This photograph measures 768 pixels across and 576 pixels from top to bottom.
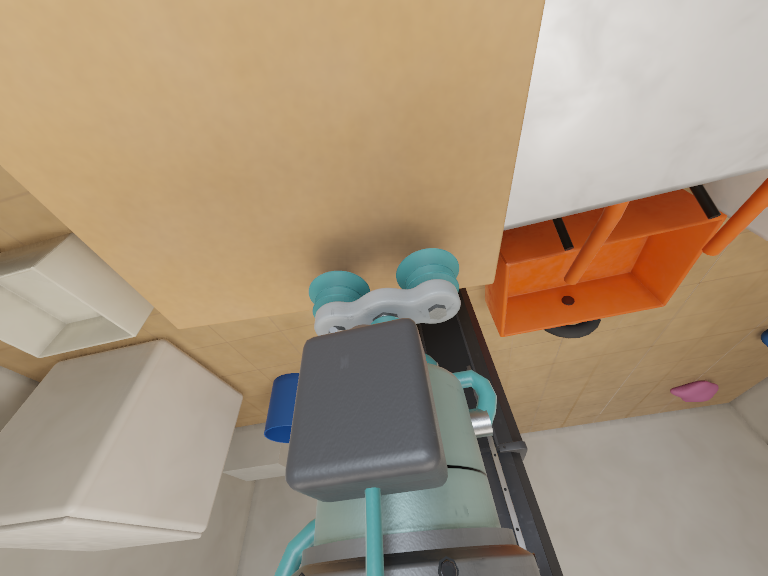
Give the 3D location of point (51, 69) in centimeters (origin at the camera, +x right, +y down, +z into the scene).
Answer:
(-11.5, -7.5, 10.1)

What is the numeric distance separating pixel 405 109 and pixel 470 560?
139 mm

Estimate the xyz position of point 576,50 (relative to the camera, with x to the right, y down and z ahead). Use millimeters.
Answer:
(145, -179, 221)

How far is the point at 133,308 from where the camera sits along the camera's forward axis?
136.7 cm

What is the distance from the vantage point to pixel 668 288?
1.34 metres

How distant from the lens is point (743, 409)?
3.04 m

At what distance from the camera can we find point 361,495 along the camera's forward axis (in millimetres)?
65

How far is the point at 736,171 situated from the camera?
0.30 metres

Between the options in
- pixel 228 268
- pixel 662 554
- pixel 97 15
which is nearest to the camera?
pixel 97 15

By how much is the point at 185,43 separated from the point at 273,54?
0.094 ft

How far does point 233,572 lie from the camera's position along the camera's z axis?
10.348 ft

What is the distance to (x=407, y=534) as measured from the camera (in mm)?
61

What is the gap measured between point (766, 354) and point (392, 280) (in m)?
3.90

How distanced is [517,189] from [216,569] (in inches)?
172.45

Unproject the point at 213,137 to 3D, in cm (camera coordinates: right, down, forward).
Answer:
(-7.0, -6.1, 11.9)

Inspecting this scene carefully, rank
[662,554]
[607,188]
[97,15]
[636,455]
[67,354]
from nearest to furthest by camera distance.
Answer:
[97,15] → [607,188] → [67,354] → [662,554] → [636,455]

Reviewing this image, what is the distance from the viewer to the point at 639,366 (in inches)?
94.89

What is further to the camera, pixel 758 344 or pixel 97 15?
pixel 758 344

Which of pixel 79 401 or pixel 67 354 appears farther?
pixel 67 354

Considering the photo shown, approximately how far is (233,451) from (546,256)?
2898mm

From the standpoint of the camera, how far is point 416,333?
0.242 ft

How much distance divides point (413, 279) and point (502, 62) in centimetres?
9.0

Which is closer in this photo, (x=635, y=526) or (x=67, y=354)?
(x=67, y=354)
